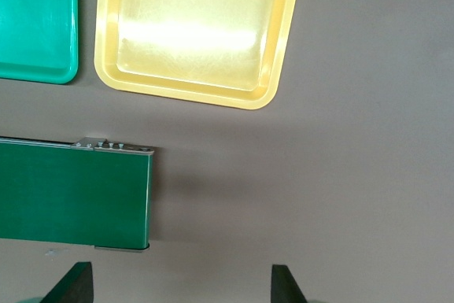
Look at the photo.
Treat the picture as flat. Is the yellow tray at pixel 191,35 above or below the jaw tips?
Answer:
above
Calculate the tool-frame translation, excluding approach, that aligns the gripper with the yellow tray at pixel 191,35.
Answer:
left by 0.6 cm, up by 21.0 cm
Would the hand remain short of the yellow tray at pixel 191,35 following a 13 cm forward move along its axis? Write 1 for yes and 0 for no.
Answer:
1
